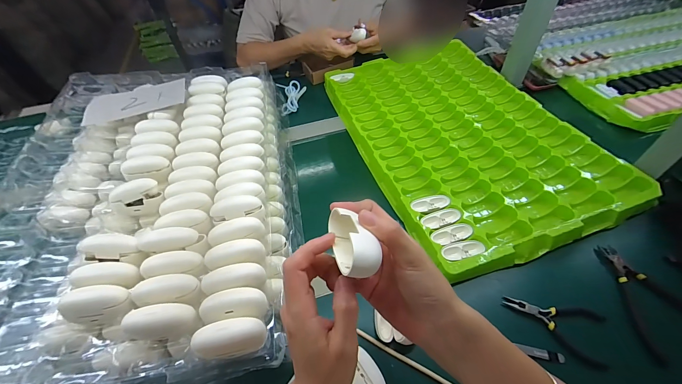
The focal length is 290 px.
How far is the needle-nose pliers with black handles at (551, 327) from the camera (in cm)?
36.7
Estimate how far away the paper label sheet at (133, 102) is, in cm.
55.1
